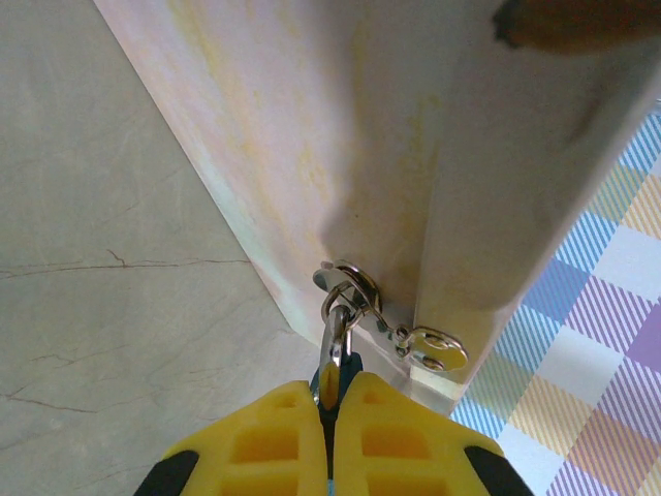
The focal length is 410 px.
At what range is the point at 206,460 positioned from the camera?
0.060 metres

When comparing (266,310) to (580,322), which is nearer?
(266,310)

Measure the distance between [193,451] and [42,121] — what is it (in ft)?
0.214

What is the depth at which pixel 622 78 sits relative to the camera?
0.037 metres

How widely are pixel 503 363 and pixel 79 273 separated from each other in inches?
26.40

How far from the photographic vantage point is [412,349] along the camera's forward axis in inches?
3.89

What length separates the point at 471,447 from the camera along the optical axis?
6.2 cm

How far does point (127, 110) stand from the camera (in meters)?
0.087

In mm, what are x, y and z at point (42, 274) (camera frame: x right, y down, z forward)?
(-62, 6, 89)

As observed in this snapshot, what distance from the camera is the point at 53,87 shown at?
0.074 m

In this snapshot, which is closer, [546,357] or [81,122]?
[81,122]

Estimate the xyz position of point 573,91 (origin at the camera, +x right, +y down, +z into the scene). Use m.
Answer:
(0.025, -0.016, 0.040)

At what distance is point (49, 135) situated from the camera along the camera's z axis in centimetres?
7.7

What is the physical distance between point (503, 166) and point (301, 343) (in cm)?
19.5

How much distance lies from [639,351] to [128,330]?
2.301 ft

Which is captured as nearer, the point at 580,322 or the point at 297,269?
the point at 297,269

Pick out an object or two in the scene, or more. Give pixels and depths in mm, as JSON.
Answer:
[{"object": "padlock", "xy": [334, 336], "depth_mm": 87}]

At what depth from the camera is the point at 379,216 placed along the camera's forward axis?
72mm
